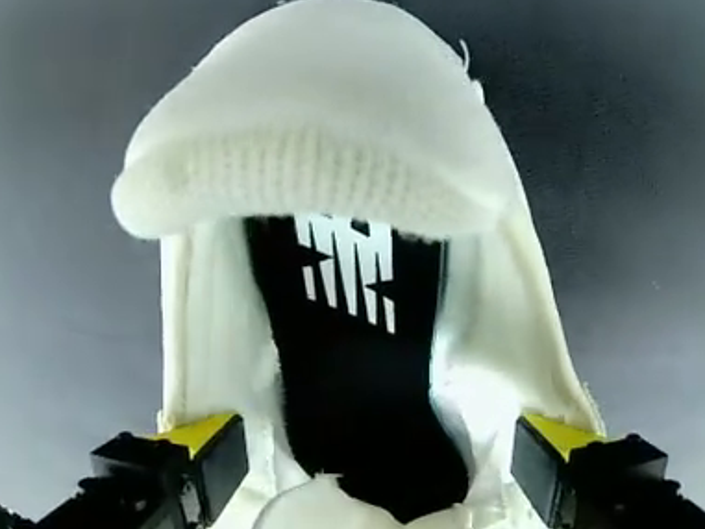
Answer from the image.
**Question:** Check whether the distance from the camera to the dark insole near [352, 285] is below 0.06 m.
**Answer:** no

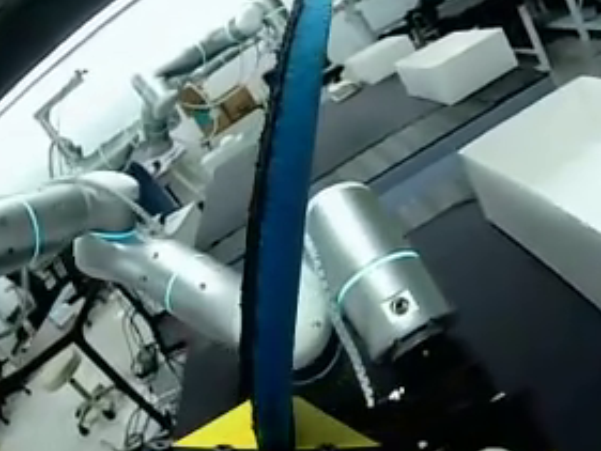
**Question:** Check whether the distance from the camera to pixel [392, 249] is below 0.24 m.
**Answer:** no

